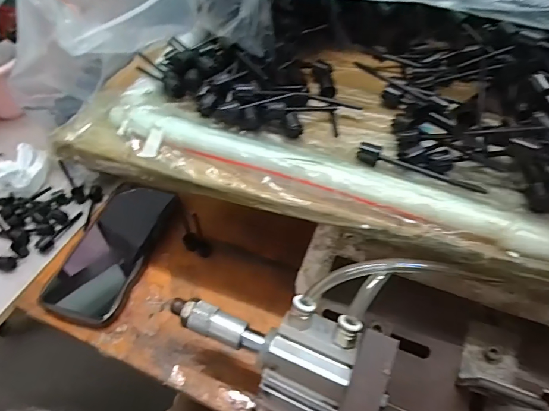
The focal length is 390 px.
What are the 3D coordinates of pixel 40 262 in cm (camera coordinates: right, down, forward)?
(-25.1, 6.1, 40.0)

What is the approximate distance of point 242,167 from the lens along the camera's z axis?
0.28 m

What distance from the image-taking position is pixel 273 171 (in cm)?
27.5

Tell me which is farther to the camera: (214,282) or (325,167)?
(214,282)

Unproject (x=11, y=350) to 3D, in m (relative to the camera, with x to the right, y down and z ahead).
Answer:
(-0.725, 0.399, 1.019)

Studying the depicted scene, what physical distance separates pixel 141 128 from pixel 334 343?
0.709 feet

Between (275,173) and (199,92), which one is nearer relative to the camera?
(275,173)

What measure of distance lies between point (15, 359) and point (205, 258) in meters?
0.94

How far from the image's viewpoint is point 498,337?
289 mm

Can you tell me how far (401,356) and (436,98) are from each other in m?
0.20

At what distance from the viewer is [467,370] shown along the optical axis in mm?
280

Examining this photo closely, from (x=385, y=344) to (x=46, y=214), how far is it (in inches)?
15.30

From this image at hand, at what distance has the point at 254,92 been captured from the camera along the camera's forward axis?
0.30 meters

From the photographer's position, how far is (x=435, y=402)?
0.917ft

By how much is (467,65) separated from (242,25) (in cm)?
19.0

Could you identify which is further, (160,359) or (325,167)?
(160,359)

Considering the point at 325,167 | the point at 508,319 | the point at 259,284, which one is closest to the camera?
the point at 325,167

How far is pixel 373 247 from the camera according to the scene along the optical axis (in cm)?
34.6

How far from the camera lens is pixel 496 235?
23.6cm

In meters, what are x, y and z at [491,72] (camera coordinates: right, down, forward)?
(0.171, -0.106, 0.318)

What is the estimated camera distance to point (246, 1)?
30.9 cm

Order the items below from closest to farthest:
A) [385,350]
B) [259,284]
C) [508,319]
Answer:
[385,350]
[508,319]
[259,284]

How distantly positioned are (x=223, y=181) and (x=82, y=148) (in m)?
0.13
